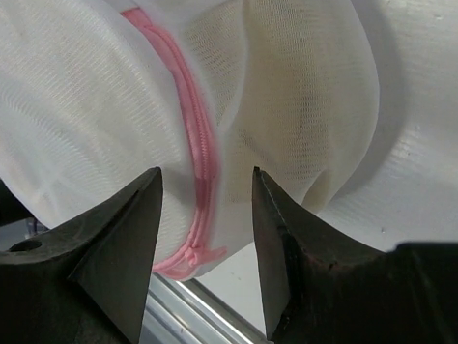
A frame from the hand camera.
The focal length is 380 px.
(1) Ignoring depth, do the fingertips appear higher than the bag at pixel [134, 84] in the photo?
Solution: nope
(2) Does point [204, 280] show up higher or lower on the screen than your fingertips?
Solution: lower
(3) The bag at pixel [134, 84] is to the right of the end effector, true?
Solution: nope
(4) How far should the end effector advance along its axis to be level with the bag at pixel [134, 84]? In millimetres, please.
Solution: 18
